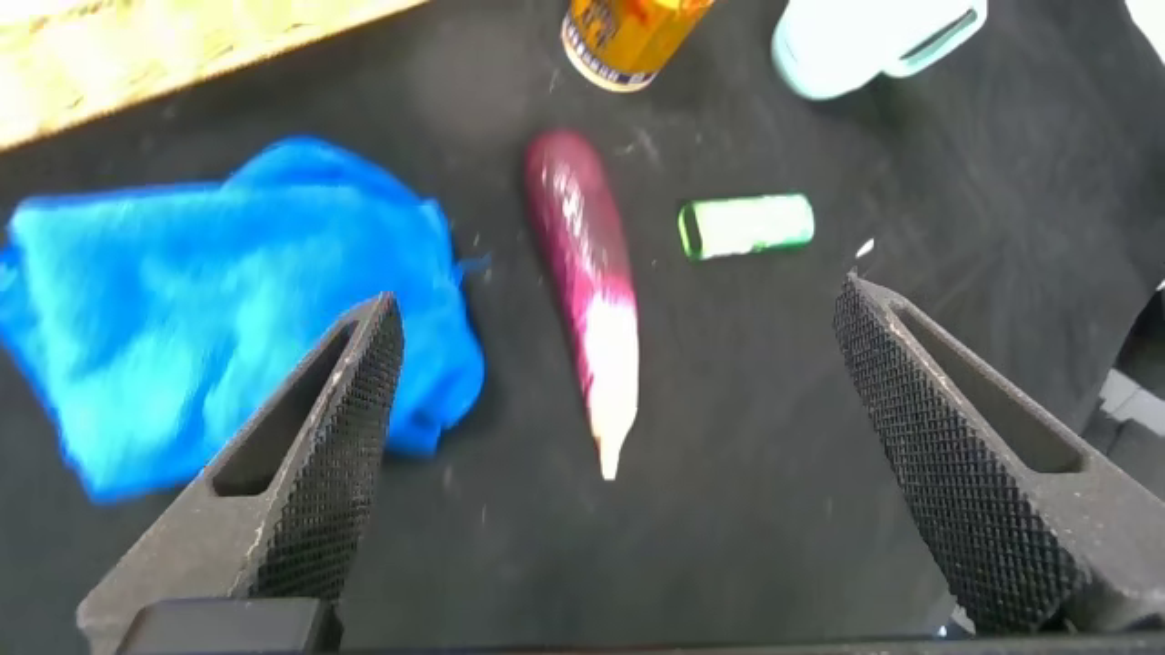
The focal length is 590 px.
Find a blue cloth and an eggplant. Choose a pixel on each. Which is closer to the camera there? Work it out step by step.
Blue cloth: at (179, 284), depth ≈ 19.9 cm
Eggplant: at (576, 221), depth ≈ 28.1 cm
Comparison: 19.9 < 28.1
Answer: blue cloth
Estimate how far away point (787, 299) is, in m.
0.360
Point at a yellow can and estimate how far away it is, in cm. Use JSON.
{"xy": [625, 35], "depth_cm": 31.5}
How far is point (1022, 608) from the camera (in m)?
0.073
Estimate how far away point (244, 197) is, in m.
0.215
